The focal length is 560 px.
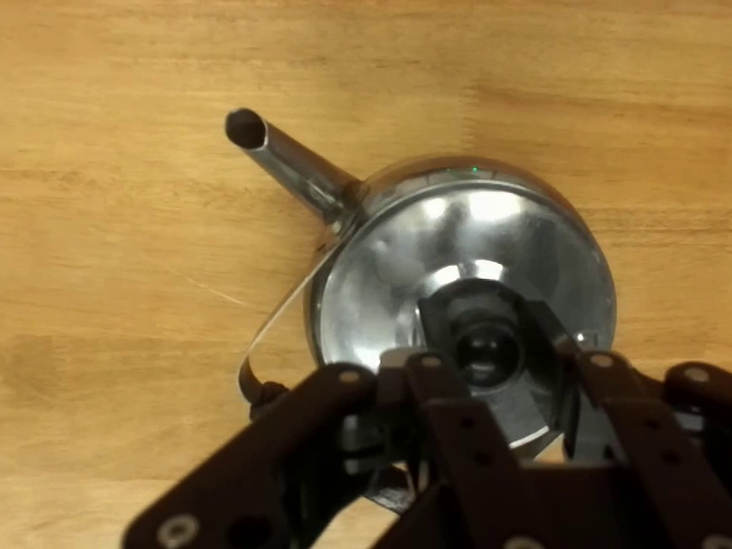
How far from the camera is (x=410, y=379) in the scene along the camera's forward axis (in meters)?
0.12

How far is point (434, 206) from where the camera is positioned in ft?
0.53

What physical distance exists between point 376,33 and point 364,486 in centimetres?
18.1

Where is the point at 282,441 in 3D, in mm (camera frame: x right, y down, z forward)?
(-15, 29, 99)

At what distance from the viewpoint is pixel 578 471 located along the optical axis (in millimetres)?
94

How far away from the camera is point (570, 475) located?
0.303ft

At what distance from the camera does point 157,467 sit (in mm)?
280

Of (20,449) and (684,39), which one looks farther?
(20,449)

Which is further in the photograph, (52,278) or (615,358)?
(52,278)

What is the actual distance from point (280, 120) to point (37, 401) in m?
0.18

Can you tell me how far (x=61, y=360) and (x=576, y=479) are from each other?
0.25 meters

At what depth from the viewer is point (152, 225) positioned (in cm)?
25.0

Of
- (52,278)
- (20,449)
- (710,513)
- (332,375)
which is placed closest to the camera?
(710,513)

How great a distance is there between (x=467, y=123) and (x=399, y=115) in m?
0.03

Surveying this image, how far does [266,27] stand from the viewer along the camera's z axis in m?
0.23

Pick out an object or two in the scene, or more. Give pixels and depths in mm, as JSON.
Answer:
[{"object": "round silver lid", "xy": [534, 237], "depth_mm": 165}, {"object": "kettle", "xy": [463, 167], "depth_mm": 167}]

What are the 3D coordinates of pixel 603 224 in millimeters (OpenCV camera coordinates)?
(107, -22, 247)

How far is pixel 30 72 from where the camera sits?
0.771 ft
